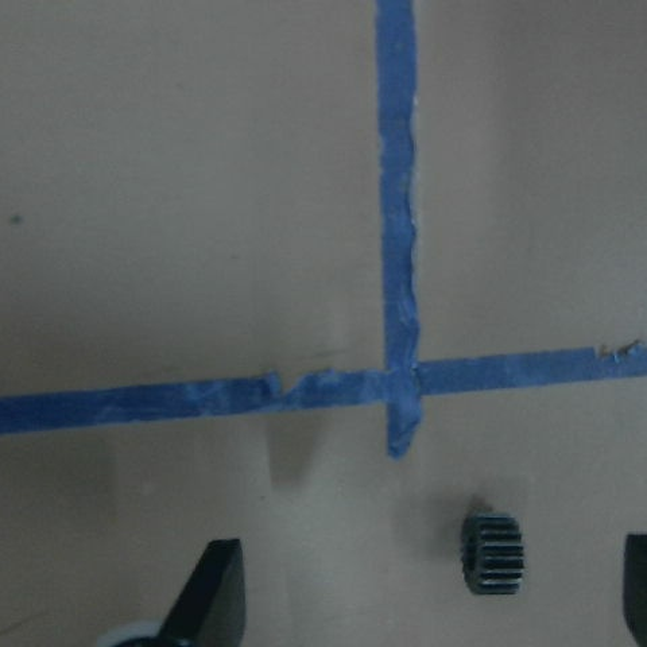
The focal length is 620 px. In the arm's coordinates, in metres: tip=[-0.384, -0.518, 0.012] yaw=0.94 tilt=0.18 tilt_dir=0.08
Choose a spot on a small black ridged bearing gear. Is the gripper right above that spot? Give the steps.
Small black ridged bearing gear: pixel (492, 549)
Going straight down, the gripper lands at: (417, 513)
Offset right in the picture ≈ 0.019 m
Offset up in the picture ≈ -0.005 m
Picture right, in the arm's axes = (cos(yaw), sin(yaw)) = (cos(0.94), sin(0.94)) = (0.590, 0.808)
Picture up, in the arm's axes = (-sin(yaw), cos(yaw)) = (-0.808, 0.590)
Move = offset right × picture right + offset up × picture up = 0.019 × (0.590, 0.808) + (-0.005) × (-0.808, 0.590) = (0.015, 0.012) m
Target = tip + move = (-0.384, -0.518) + (0.015, 0.012) = (-0.369, -0.506) m
Distance to move = √(0.015² + 0.012²) = 0.019 m
Lined up (within 0.02 m)? 0.019 < 0.02, so yes
